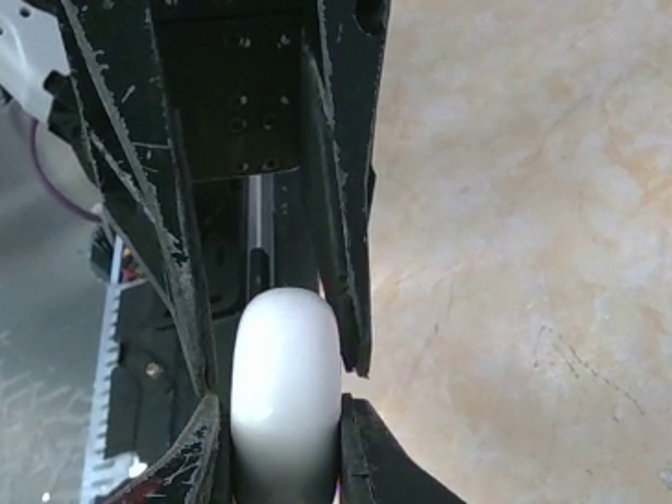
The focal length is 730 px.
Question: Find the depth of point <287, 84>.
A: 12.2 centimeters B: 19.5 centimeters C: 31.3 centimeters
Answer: B

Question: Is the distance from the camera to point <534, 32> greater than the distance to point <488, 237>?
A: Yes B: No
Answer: A

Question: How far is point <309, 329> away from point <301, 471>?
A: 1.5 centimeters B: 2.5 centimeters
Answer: B

